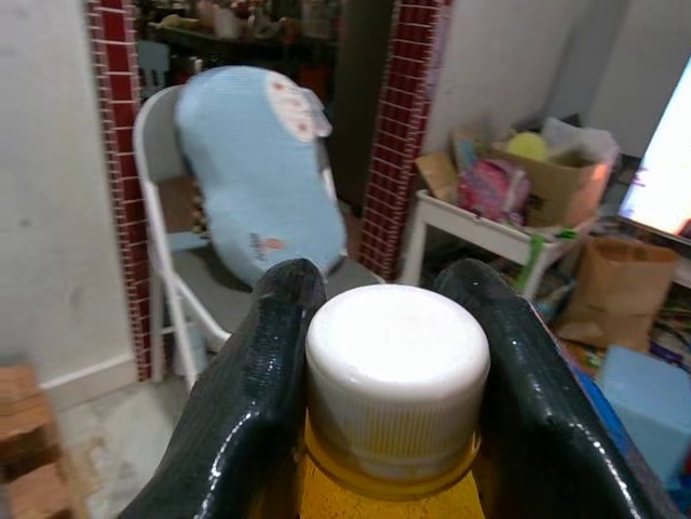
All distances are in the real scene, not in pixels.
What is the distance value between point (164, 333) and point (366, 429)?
1116 mm

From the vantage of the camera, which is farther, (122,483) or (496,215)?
(496,215)

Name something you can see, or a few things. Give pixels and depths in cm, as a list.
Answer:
- white-capped orange bottle [396, 373]: 6.0 cm

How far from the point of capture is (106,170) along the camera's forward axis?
91.2cm

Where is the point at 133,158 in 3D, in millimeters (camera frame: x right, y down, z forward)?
(-442, -201, 907)

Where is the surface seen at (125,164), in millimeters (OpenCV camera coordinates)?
(-455, -187, 902)

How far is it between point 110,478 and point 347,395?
1096 mm

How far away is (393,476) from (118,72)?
3.193ft

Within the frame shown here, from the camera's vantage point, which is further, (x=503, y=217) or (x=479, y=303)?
(x=503, y=217)

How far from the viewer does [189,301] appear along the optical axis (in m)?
0.828

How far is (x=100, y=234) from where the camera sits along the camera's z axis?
954mm

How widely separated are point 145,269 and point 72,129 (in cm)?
33.0

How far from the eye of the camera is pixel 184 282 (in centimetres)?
87.0

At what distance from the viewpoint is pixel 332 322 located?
6.9cm

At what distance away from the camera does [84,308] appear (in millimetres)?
995

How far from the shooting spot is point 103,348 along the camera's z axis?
1.067m

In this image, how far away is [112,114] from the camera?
860mm
